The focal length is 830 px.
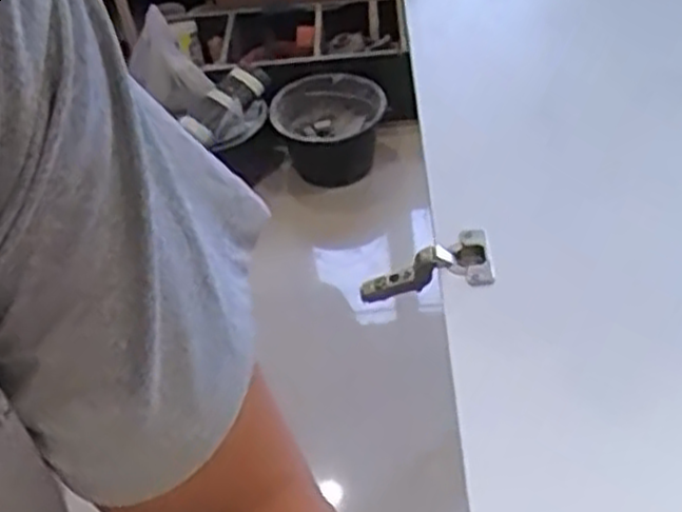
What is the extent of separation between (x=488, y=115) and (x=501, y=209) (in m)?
0.16

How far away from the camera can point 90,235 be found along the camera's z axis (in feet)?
0.88

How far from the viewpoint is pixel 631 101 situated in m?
1.08

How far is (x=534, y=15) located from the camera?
1.11 m

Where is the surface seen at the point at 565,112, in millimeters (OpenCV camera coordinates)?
(323, -207, 1183)

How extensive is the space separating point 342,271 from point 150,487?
5.126 ft

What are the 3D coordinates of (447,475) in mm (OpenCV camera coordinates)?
(185, 382, 1448)

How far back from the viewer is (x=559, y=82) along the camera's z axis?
116.8 cm

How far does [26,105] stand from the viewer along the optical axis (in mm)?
240

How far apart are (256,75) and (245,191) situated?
1.72m

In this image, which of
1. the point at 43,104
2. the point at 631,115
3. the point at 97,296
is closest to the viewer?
the point at 43,104

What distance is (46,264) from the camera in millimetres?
262

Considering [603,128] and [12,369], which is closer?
[12,369]

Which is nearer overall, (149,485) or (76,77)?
(76,77)

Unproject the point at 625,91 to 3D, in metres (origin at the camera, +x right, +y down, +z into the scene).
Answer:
(0.375, -0.217, 1.080)

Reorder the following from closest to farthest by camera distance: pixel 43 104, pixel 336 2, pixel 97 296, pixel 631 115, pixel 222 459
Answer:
1. pixel 43 104
2. pixel 97 296
3. pixel 222 459
4. pixel 631 115
5. pixel 336 2

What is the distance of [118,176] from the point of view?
0.28 metres

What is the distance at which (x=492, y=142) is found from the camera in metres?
1.31

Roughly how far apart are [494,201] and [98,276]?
1164 millimetres

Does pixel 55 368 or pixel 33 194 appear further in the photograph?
pixel 55 368

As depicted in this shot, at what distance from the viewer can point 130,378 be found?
0.29 m

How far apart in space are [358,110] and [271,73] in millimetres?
246

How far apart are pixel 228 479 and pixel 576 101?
95.5 cm
